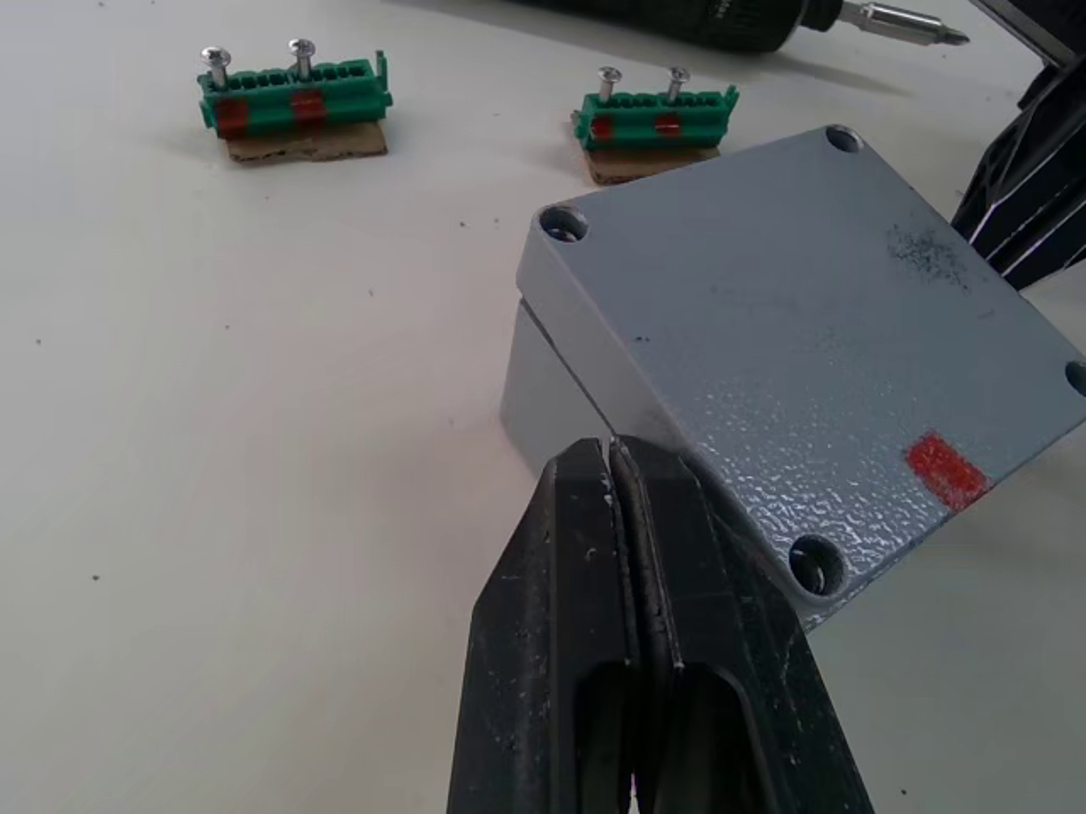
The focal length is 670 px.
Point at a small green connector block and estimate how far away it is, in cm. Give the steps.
Position in the image: (632, 119)
Opposite edges: (575, 124), (728, 116)
Span in the image = √((728 − 575)² + (124 − 116)²) = 153 px
Actual span ≈ 4.7 cm
Depth = focal length × actual span ÷ span in the image = 670 × 4.7 ÷ 153 = 20.6 cm
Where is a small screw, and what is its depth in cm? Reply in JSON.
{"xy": [216, 58], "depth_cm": 16.0}
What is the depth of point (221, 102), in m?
0.166
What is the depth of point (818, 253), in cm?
11.4
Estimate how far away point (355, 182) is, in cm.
18.0
